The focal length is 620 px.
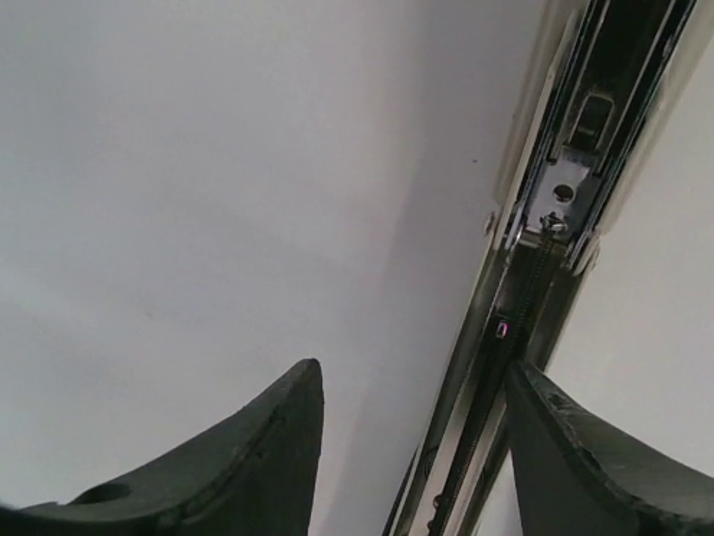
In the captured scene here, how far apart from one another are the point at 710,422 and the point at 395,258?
98mm

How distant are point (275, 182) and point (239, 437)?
9.4 centimetres

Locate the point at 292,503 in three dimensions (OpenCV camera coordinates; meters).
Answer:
(-0.011, 0.042, 0.109)

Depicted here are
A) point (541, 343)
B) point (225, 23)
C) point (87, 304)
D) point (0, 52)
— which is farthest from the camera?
point (87, 304)

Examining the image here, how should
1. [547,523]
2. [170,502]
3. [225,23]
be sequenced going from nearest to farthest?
[170,502]
[547,523]
[225,23]

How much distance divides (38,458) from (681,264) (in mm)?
239

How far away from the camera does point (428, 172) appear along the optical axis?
0.16m

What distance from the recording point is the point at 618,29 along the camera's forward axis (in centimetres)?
11.6

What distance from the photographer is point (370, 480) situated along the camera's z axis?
0.661 ft

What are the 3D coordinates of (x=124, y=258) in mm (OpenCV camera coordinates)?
(-72, -3, 203)

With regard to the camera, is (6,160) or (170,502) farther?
(6,160)

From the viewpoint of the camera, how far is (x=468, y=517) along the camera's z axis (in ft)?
0.53

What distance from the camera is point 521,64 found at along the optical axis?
0.15 meters

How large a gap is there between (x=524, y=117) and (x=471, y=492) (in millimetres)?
95

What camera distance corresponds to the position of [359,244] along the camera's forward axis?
0.574 ft

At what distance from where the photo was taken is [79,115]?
191 mm

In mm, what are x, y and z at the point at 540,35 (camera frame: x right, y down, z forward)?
(42, -53, 140)

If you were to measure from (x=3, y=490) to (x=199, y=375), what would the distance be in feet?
0.39

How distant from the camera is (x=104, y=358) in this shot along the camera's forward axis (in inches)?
8.66

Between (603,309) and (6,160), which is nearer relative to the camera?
(603,309)

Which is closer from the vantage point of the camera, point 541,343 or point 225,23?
point 541,343

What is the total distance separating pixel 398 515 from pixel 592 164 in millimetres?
106

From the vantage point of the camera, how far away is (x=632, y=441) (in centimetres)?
9.0
